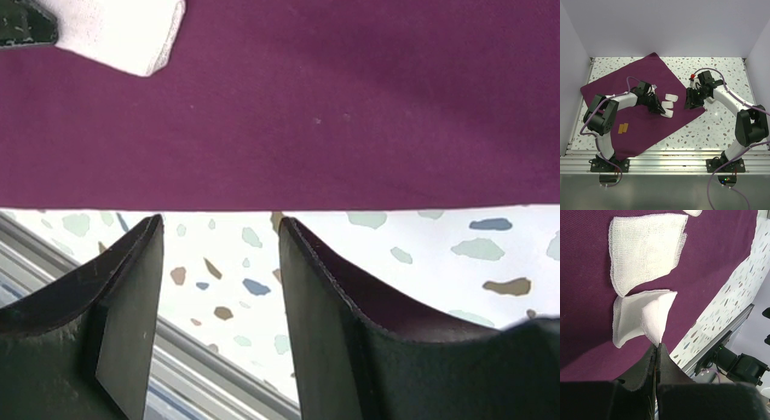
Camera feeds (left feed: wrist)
the surgical pack at [113, 4] lateral side vs the fingertips = left
fingers to the surgical pack at [113, 4] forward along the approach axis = 12.4 cm
